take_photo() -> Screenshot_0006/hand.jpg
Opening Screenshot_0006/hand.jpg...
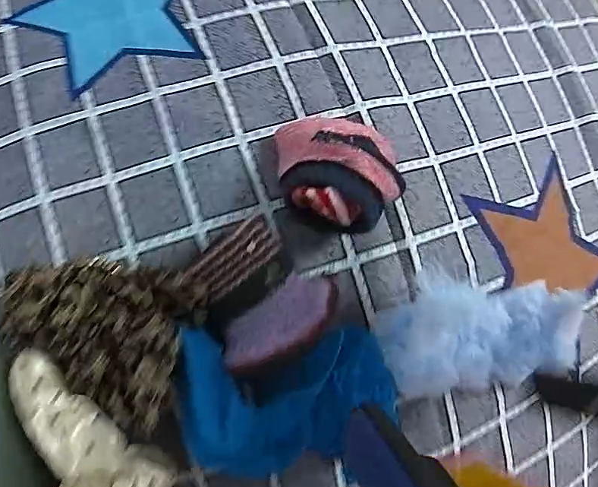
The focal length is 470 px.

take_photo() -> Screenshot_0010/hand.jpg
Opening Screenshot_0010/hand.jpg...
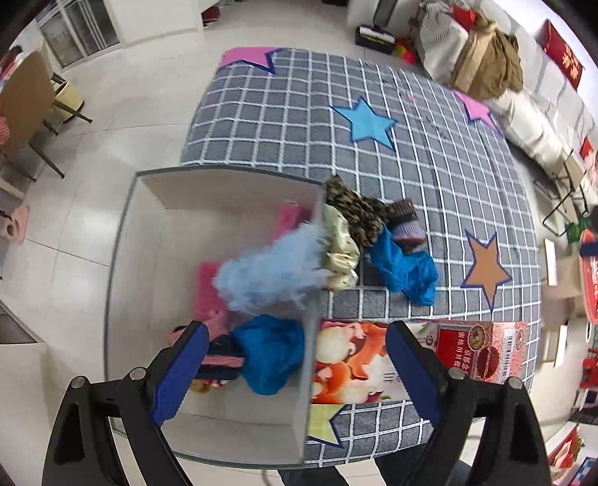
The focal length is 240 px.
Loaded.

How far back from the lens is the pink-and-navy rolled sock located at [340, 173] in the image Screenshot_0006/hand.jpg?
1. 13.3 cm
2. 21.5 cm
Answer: 2
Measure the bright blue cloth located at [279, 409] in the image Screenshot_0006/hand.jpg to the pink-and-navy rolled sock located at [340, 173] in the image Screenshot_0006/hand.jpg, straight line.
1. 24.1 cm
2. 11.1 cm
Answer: 2
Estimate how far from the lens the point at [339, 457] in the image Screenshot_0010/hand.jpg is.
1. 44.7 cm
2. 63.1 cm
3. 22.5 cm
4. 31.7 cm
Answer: 3
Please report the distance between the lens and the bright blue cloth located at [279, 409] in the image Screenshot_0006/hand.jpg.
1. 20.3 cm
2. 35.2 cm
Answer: 1
